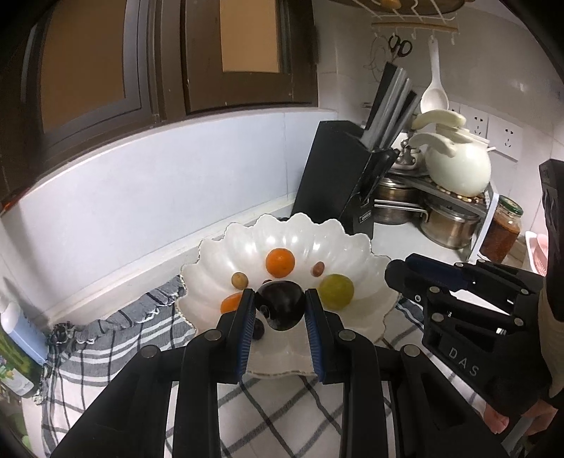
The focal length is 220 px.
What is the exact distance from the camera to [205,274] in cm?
30.7

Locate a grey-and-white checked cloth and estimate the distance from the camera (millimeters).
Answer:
[140,338], 251 millimeters

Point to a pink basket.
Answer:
[535, 254]

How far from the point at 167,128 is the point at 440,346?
15.51 inches

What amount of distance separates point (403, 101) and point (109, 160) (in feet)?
1.40

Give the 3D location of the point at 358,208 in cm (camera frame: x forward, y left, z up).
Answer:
(35.5, -13.7, 5.3)

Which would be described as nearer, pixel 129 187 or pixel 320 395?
pixel 320 395

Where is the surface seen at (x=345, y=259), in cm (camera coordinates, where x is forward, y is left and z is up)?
(33.7, -10.6, -3.2)

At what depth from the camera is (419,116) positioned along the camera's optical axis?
0.31 m

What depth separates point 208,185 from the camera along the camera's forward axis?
35.2 centimetres

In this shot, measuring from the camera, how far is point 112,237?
268 mm

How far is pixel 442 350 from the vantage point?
6.8 cm

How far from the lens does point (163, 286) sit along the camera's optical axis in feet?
1.07

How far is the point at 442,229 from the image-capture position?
1.242ft

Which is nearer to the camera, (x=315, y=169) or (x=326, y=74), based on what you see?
(x=315, y=169)

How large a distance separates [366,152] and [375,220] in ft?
0.81

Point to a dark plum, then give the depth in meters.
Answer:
[282, 304], 0.109 meters

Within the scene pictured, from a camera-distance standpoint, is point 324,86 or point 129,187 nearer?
point 129,187

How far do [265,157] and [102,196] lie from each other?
0.30m

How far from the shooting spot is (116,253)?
0.28 metres
